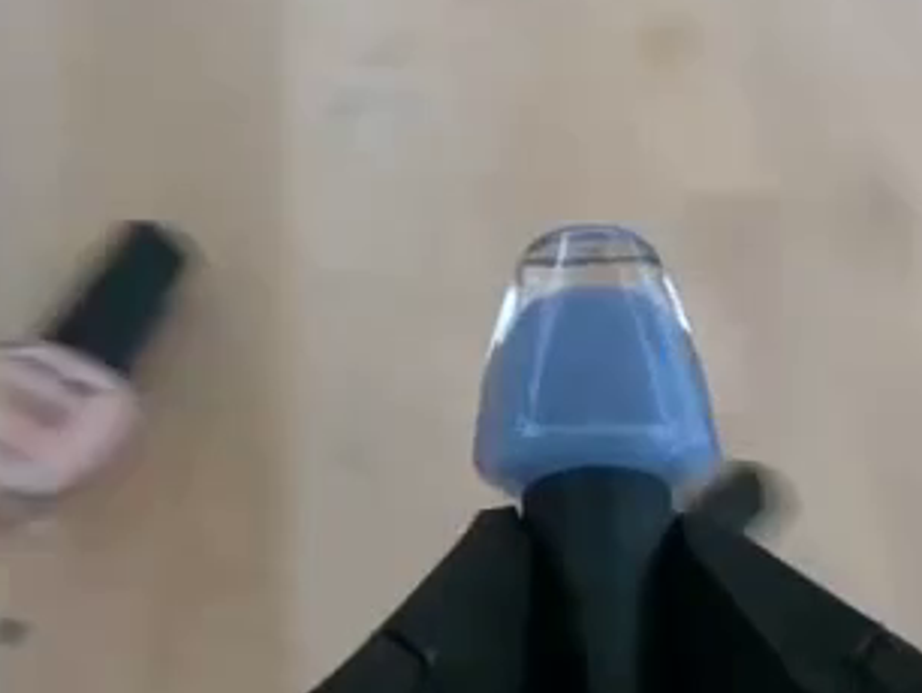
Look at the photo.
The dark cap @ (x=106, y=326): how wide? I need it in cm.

around 1.4cm

